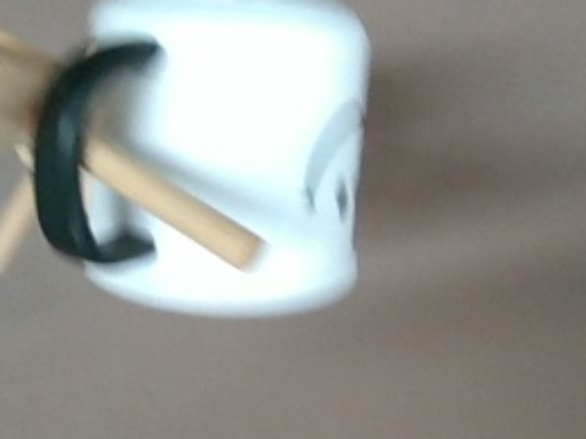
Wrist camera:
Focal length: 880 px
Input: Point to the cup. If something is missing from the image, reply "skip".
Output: x=236, y=159
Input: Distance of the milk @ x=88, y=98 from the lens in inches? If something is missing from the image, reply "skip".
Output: skip
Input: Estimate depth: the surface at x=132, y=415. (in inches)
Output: 22
